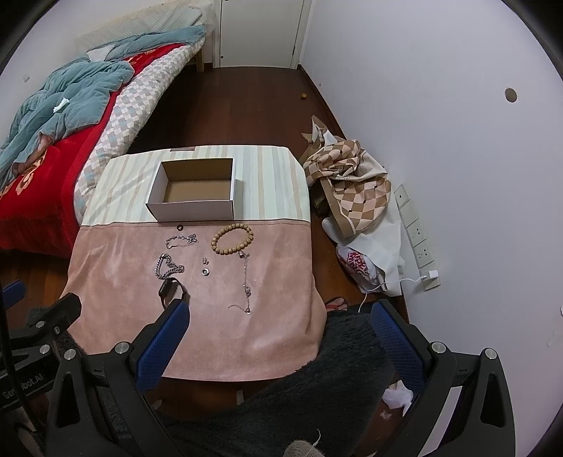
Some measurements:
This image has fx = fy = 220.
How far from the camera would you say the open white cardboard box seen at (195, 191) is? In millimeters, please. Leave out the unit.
467

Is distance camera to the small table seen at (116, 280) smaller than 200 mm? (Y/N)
N

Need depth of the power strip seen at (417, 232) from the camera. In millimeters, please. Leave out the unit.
718

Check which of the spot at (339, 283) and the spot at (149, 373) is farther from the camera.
spot at (339, 283)

